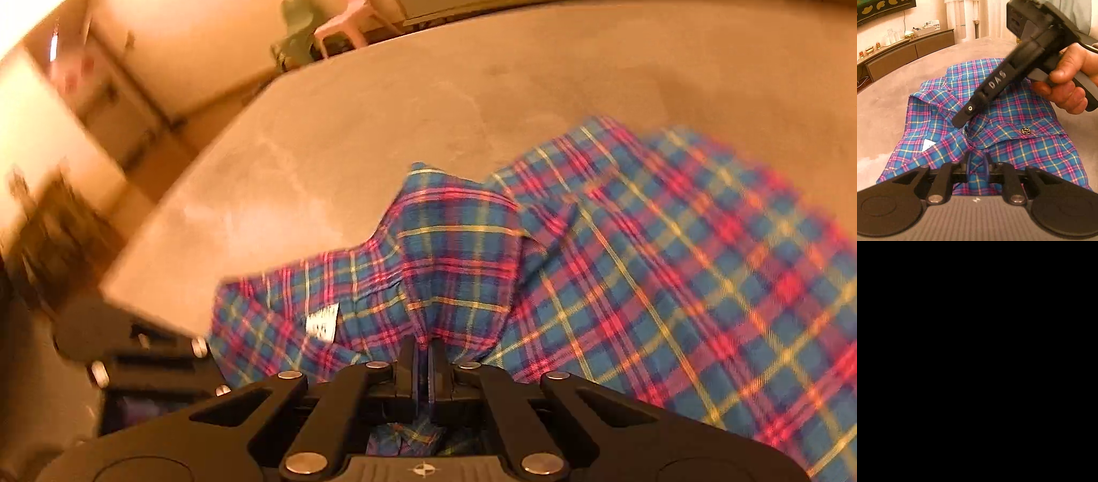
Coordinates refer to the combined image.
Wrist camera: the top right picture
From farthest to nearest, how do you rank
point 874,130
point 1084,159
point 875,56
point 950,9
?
point 950,9 → point 875,56 → point 874,130 → point 1084,159

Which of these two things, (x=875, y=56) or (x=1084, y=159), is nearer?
(x=1084, y=159)

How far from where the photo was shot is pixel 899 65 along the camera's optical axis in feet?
4.033

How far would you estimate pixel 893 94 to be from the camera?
28.0cm

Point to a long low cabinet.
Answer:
(893, 53)

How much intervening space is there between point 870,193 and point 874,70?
144.9 cm

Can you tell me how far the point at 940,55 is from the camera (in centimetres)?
45.0

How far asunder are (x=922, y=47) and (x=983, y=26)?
0.969m

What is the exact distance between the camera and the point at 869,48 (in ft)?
3.380

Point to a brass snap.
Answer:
[1025,131]

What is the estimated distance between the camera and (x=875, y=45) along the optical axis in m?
1.116

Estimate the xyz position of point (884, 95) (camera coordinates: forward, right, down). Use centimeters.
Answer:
(28.1, -22.4, -6.1)

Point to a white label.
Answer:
(928, 144)

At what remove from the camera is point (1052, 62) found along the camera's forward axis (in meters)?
0.133

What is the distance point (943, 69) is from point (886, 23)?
158.5cm

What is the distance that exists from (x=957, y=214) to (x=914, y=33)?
1938mm

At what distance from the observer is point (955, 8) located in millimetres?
1426

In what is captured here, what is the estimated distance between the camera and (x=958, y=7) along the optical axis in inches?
56.28

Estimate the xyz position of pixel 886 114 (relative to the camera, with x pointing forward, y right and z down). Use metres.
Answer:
(0.230, -0.175, -0.013)

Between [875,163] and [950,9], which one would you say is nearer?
[875,163]
